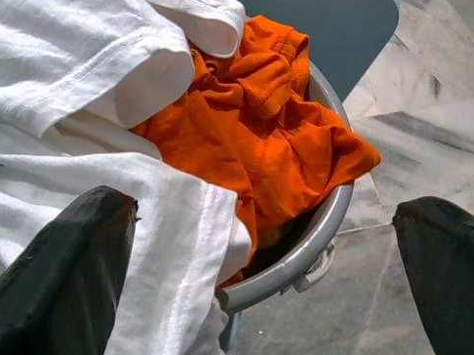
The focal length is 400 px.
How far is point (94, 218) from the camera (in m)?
0.08
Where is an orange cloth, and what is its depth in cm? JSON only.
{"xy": [244, 132], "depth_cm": 30.6}
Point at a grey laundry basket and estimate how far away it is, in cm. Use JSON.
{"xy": [290, 271], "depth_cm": 26.1}
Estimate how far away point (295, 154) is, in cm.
32.1
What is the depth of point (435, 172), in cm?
108.0
